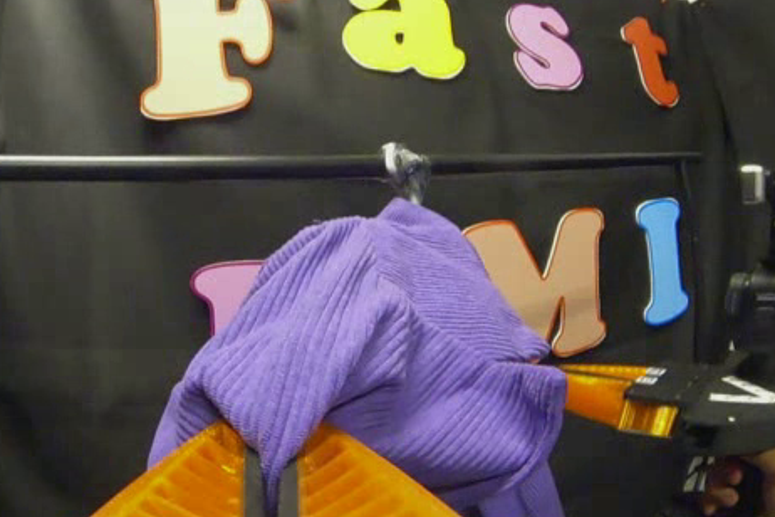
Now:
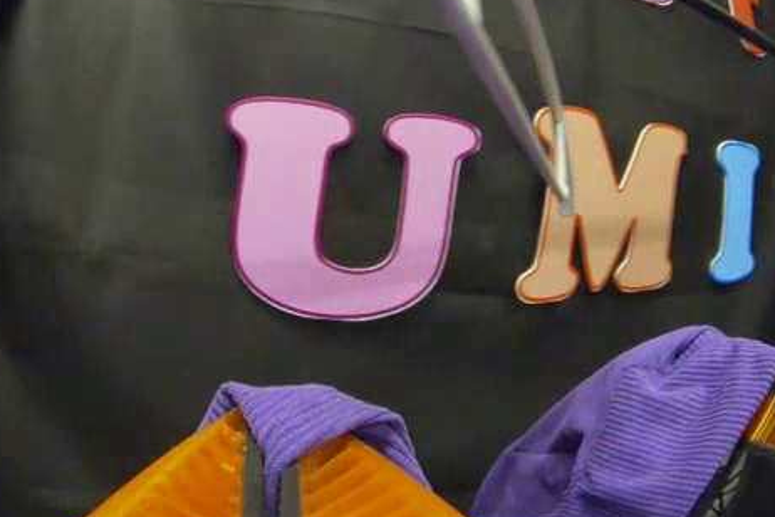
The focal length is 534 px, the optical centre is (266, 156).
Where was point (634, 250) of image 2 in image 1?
[566, 322]
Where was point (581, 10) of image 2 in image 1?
[493, 118]
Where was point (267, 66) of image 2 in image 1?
[215, 233]
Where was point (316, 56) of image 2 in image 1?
[255, 219]
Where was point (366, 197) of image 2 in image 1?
hidden
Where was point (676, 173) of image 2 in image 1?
[597, 247]
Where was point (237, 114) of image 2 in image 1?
[199, 280]
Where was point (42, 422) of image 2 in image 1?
out of view
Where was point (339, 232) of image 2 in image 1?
hidden
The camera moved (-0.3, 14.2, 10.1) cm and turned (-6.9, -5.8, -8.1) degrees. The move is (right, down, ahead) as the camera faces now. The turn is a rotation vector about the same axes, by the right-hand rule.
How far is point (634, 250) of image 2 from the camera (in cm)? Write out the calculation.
Same point in image 1: (566, 322)
Lens distortion: too large to triangulate
Depth by eye ≈ 62.4 cm
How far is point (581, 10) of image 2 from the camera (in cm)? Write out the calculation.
Same point in image 1: (493, 118)
Lens distortion: too large to triangulate
Depth by eye ≈ 67.5 cm
